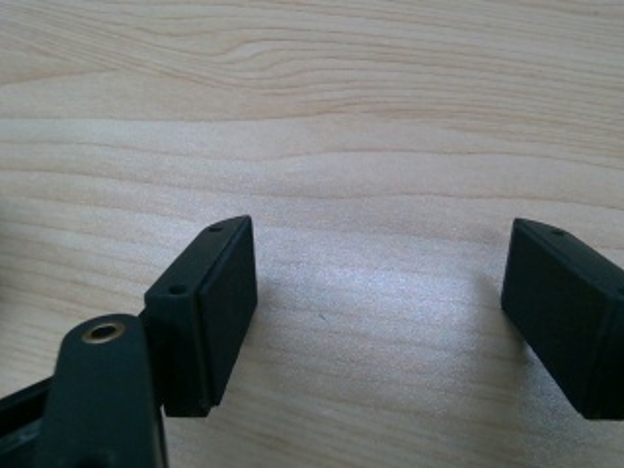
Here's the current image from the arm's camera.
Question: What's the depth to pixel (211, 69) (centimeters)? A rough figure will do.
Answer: About 15 centimeters

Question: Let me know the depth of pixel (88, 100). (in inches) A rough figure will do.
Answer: About 6 inches

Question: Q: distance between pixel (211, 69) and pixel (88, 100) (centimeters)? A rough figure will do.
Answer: About 4 centimeters

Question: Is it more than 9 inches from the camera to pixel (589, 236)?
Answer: No

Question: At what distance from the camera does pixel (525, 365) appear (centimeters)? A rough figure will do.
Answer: About 9 centimeters

